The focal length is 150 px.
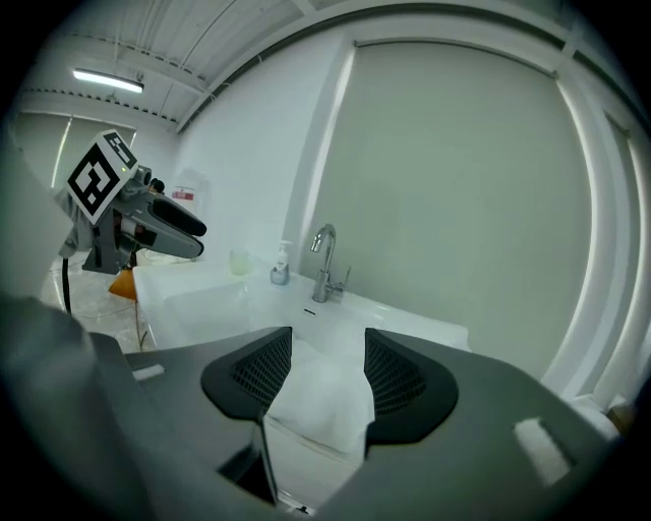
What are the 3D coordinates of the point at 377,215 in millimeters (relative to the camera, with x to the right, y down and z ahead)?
(206, -162, 603)

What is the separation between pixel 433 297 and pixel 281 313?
1.856 ft

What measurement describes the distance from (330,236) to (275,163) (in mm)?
512

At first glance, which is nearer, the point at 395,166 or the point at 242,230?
the point at 395,166

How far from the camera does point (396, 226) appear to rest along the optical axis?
22.54 inches

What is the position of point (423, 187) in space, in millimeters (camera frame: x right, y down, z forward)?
(377, -263, 517)

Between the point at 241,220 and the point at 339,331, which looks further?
the point at 241,220

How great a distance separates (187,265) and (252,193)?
0.466 meters

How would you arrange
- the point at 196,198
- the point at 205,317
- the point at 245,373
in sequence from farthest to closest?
1. the point at 196,198
2. the point at 205,317
3. the point at 245,373

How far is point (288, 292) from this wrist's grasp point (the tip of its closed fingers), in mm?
450

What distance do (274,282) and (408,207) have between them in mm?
593

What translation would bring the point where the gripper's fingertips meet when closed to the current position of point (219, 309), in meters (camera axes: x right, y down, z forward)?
(-0.327, 0.117, 0.292)

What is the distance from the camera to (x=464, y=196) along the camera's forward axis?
1.476 feet

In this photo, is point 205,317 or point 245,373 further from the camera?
point 205,317

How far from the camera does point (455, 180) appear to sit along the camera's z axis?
46.0cm

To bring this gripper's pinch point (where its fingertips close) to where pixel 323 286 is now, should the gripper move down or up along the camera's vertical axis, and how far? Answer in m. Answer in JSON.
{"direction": "down", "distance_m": 0.050}

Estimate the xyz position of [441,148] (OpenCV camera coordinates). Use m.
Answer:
(0.471, -0.441, 0.468)

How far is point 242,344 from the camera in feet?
0.210

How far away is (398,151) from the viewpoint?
550 mm

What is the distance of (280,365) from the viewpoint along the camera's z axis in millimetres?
80

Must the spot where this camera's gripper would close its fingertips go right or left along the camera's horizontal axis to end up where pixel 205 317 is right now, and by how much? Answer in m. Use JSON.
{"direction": "left", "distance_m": 0.332}

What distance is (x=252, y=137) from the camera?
0.752 m

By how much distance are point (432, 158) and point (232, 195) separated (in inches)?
41.99

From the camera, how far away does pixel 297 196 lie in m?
0.646

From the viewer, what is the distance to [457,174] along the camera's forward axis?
1.488 ft

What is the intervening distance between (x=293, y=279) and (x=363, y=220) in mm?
379

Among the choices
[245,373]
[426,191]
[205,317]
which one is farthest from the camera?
[426,191]
